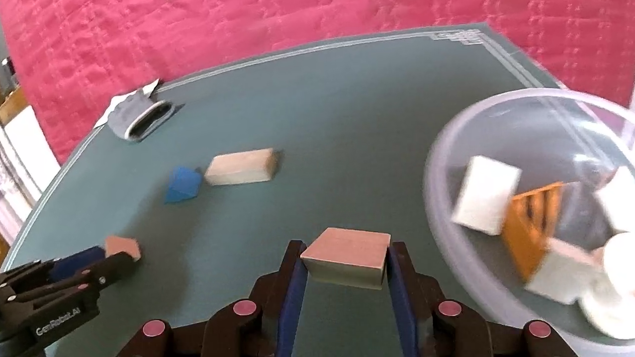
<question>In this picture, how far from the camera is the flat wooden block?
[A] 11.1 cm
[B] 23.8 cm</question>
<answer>A</answer>
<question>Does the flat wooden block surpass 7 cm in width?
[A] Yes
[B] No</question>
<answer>B</answer>
